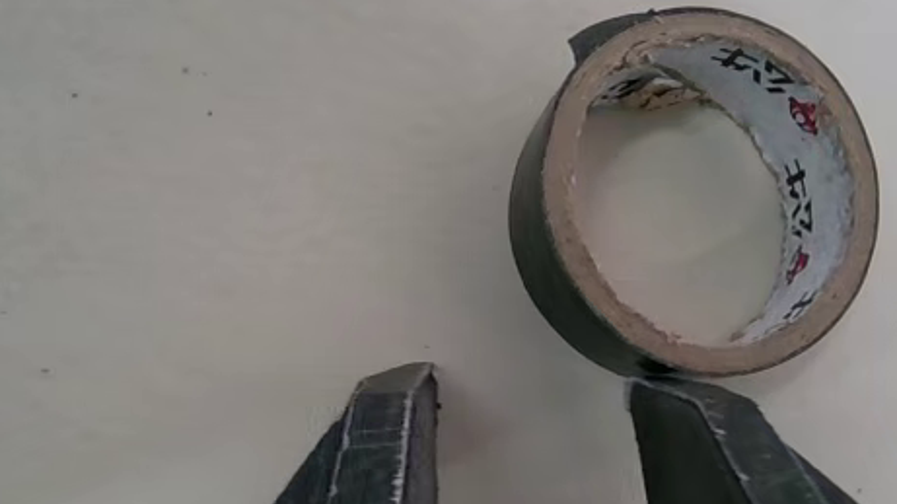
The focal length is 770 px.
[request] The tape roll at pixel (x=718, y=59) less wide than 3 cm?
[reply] No
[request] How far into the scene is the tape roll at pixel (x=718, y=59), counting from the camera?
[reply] 114 mm
